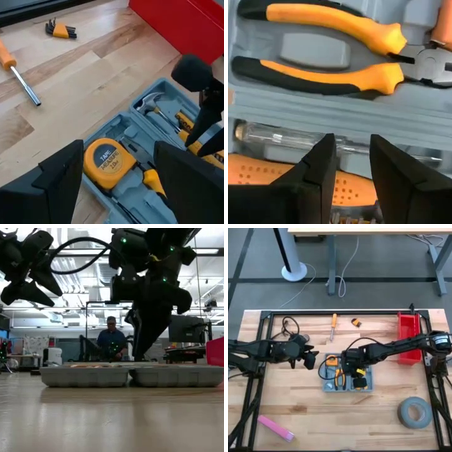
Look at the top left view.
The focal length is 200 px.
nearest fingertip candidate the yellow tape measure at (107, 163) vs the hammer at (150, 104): the yellow tape measure
